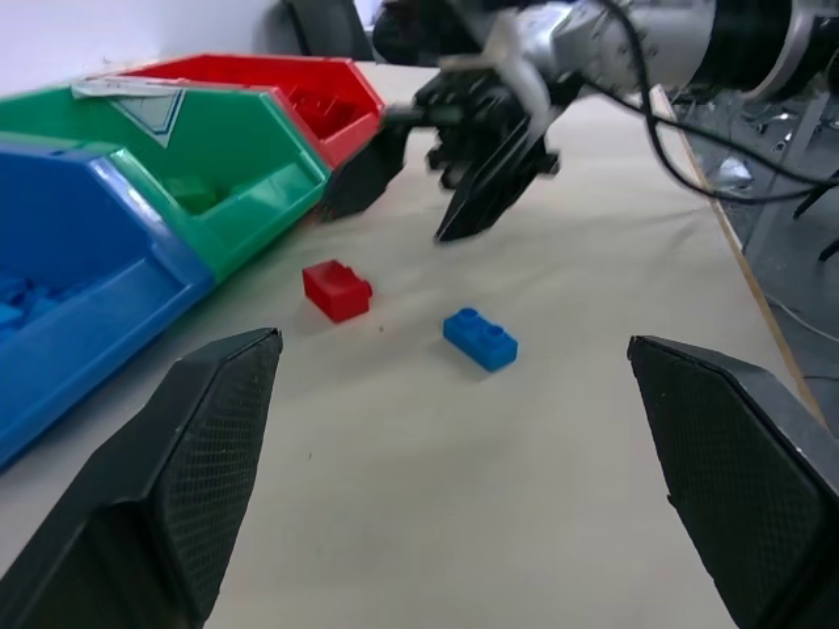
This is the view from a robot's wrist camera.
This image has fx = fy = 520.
> How wide is the red block near (333, 287) where the fingers would close on it? Answer in cm.
2 cm.
